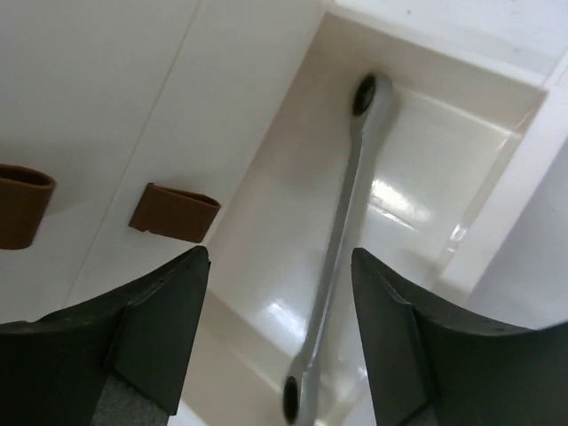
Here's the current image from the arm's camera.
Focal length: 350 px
[request] If the dark reddish-brown handle at x=174, y=213 is struck on the side facing toward the large silver wrench at x=374, y=97, which way does it get knocked from the camera's view, right or left?
[reply] Left
[request] Listing the dark reddish-brown handle at x=174, y=213 and the large silver wrench at x=374, y=97 by position from left to right, someone accidentally reversed the order. Which ended up first, the large silver wrench at x=374, y=97 or the dark reddish-brown handle at x=174, y=213?
[reply] The large silver wrench
[request] Which of the large silver wrench at x=374, y=97 or the dark reddish-brown handle at x=174, y=213 could the wrist camera touch with a shorter straight move?
[reply] The dark reddish-brown handle
[request] If y coordinates were measured upward from the bottom edge of the photo, which of the large silver wrench at x=374, y=97 or the dark reddish-brown handle at x=174, y=213 would have the larger y?
[reply] The large silver wrench
